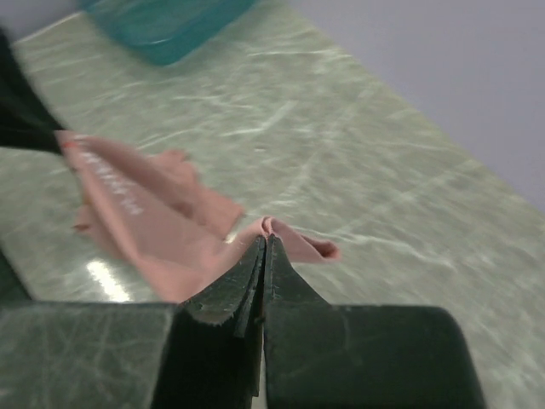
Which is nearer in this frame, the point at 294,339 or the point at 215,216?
the point at 294,339

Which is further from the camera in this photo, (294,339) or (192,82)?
(192,82)

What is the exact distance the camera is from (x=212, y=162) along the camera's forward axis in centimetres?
58.3

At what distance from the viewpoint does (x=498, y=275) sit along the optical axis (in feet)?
1.74

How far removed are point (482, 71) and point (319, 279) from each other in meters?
0.40

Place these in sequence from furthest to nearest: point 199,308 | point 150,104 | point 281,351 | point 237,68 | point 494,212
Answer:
point 237,68, point 150,104, point 494,212, point 199,308, point 281,351

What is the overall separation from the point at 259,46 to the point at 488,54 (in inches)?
16.42

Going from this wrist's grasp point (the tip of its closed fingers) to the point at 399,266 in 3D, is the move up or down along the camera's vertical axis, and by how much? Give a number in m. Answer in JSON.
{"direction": "down", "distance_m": 0.082}

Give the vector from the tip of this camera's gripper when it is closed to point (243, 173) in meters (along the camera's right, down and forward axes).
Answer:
(-0.055, -0.069, 0.428)

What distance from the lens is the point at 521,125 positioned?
50.9 cm

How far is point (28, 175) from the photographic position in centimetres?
55.9

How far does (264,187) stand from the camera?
1.867 ft

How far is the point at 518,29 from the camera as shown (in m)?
0.44

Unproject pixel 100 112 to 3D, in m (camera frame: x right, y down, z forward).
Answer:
(-0.330, -0.167, 0.612)

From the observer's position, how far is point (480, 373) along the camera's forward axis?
47.4 centimetres

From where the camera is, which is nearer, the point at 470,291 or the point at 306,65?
the point at 470,291

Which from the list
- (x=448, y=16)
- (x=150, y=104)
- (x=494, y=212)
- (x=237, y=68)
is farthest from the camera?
(x=237, y=68)

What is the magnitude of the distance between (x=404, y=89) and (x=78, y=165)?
1.857 feet

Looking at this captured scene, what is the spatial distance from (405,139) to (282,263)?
578mm

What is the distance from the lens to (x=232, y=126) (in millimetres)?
612

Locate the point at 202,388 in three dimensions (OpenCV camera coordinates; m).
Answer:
(-0.010, 0.025, 0.044)

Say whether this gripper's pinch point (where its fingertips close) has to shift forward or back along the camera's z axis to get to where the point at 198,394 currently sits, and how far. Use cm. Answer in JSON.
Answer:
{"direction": "back", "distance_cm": 10.7}

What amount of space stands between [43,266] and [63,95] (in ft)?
1.07

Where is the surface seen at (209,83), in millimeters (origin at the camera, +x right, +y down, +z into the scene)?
(-134, -232, 648)

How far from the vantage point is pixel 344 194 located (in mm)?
571

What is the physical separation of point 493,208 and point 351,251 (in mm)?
268

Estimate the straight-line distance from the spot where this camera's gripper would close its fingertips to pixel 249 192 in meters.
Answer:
0.42
